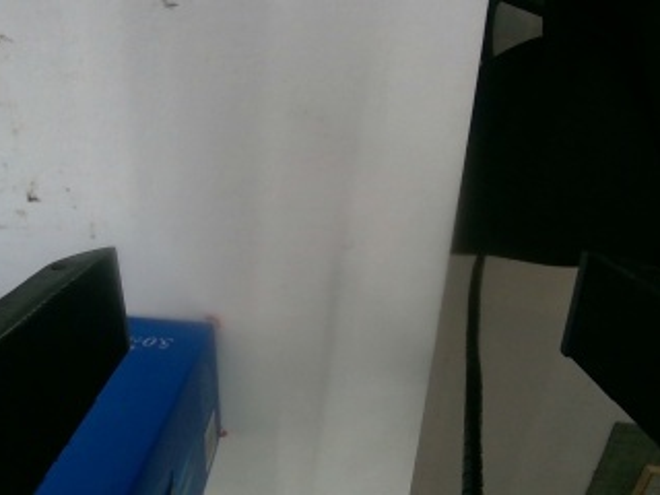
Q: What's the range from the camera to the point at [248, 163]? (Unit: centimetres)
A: Around 25.7 centimetres.
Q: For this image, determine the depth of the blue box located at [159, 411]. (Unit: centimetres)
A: The blue box located at [159, 411] sits about 21.3 centimetres away.
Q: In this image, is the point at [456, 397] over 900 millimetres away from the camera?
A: Yes
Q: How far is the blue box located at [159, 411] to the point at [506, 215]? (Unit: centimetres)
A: About 31.3 centimetres.
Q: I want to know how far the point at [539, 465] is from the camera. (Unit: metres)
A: Roughly 1.197 metres from the viewpoint.
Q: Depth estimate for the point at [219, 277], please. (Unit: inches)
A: Roughly 11.1 inches.
